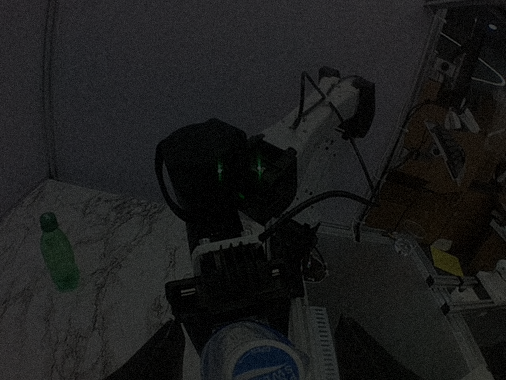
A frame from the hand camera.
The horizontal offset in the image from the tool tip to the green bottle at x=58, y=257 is thirty-five centimetres to the left.
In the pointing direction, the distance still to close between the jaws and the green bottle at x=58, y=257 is twenty-two centimetres.
